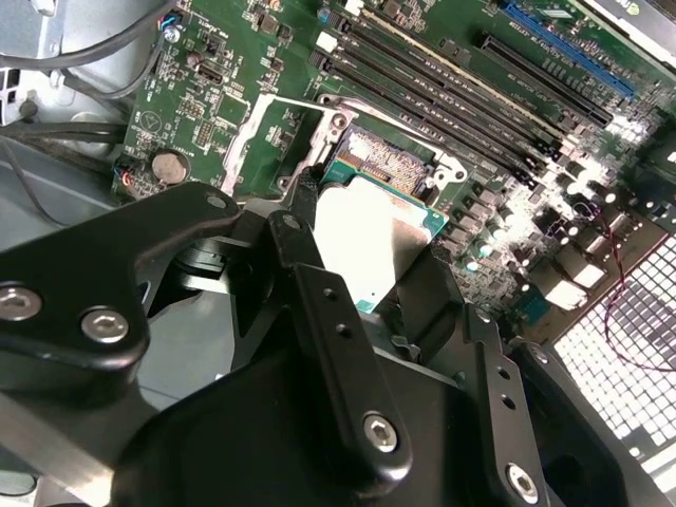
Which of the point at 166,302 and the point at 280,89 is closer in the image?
the point at 166,302

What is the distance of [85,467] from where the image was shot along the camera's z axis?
57 mm

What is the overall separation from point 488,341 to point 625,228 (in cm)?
21.5

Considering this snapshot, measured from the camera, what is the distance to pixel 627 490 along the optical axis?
82 mm

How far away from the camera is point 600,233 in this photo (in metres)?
0.27

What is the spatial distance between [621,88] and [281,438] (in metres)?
0.26

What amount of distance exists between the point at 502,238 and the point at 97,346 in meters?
0.27

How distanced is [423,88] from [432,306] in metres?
0.14

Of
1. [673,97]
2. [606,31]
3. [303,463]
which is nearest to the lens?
[303,463]

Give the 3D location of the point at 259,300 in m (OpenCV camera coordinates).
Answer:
(-0.020, 0.013, 0.107)

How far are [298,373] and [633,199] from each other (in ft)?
0.89

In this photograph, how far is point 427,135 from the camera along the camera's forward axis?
0.809ft

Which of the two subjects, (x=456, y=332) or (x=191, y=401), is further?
(x=456, y=332)

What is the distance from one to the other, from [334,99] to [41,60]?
13.6 cm

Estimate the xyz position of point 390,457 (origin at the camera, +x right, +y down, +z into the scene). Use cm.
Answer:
(0.8, 3.0, 6.1)

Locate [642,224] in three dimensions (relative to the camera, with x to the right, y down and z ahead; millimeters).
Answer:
(193, -17, 261)

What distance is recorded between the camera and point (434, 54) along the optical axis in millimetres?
223

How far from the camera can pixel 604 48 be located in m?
0.19

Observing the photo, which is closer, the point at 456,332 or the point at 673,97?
the point at 456,332

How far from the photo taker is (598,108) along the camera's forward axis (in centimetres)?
23.5

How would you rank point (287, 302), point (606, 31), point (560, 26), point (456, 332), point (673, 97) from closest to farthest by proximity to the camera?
point (287, 302) < point (456, 332) < point (606, 31) < point (560, 26) < point (673, 97)

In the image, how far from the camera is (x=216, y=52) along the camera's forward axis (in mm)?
222

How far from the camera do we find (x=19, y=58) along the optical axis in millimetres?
151
